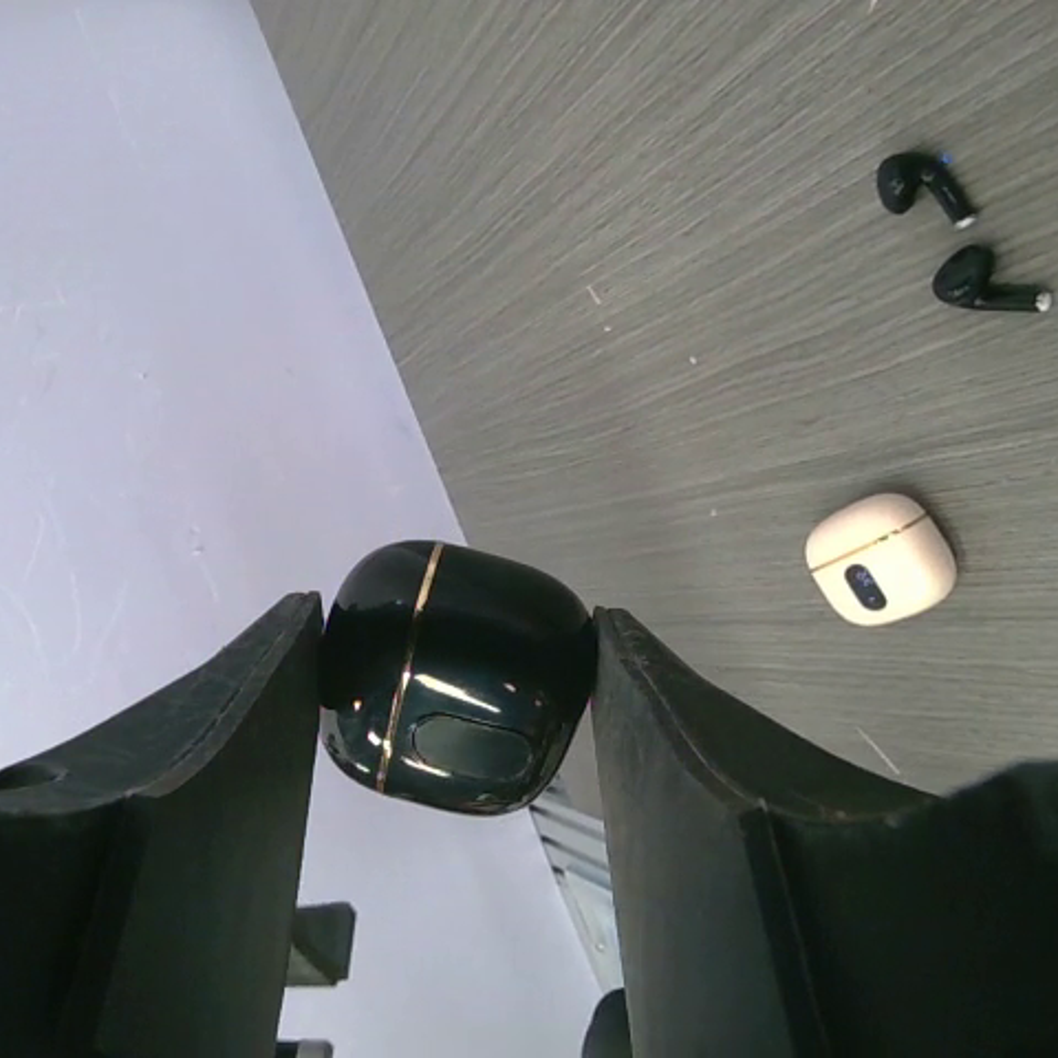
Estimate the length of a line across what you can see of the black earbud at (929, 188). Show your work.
Physical span ≈ 2.6 cm
Endpoints: (878, 176), (966, 197)
Span in the image = √((966 - 878)² + (197 - 176)²) = 90 px
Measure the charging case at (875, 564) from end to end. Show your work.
Physical span ≈ 4.9 cm
Endpoints: (823, 594), (937, 529)
Span in the image = √((937 - 823)² + (594 - 529)²) = 131 px
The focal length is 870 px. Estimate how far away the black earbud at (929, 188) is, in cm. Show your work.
Distance = focal length · physical span / span in the image = 870 · 2.6 / 90 = 25.1 cm
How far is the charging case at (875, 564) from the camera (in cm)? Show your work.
Distance = focal length · physical span / span in the image = 870 · 4.9 / 131 = 32.5 cm
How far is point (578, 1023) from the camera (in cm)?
73.6
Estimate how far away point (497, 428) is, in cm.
54.3
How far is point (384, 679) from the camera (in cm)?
13.7
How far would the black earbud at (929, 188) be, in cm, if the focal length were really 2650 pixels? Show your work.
Distance = focal length · physical span / span in the image = 2650 · 2.6 / 90 = 76.6 cm
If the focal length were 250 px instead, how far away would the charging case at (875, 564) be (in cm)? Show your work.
Distance = focal length · physical span / span in the image = 250 · 4.9 / 131 = 9.4 cm
